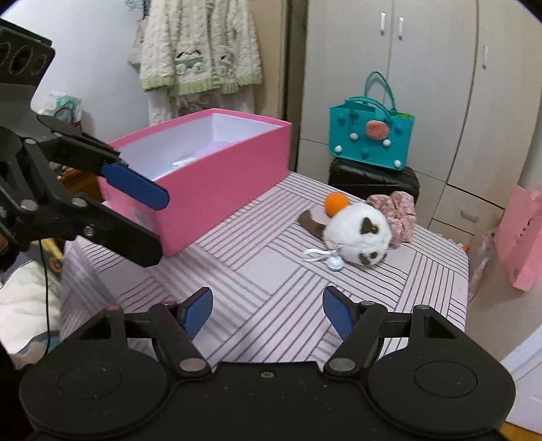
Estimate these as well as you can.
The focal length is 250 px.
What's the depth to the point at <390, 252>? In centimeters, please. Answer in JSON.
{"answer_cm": 32.9}
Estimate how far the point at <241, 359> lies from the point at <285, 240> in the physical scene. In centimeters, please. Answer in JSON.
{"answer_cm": 17.6}
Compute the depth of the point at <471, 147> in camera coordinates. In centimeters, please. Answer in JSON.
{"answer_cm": 72.1}
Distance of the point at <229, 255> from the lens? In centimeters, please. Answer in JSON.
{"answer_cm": 31.6}
